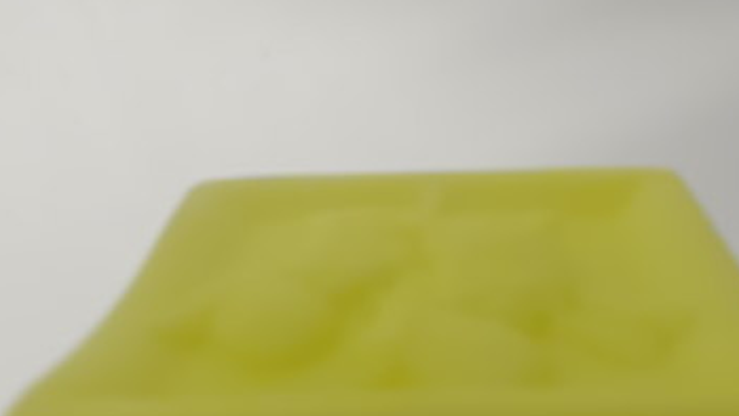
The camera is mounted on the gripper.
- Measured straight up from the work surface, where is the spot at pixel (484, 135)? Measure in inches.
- 0.0 inches.
